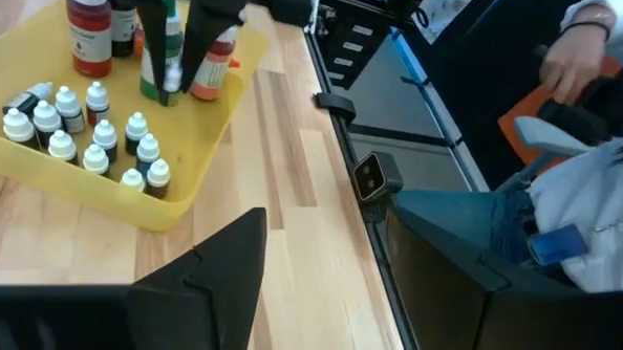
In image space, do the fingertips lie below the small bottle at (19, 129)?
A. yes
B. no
A.
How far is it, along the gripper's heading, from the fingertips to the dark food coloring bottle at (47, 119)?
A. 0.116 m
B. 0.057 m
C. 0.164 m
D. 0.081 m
C.
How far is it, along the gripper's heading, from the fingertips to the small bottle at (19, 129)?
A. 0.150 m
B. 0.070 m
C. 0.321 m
A.
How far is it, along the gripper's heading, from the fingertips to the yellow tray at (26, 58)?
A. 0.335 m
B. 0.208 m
B.
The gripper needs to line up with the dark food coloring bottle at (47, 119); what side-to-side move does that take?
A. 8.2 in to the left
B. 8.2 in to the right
A.
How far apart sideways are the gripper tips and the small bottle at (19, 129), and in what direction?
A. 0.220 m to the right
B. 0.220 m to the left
B.
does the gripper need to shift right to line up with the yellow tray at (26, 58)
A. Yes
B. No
B.
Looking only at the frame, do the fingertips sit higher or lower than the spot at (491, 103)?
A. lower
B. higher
A.
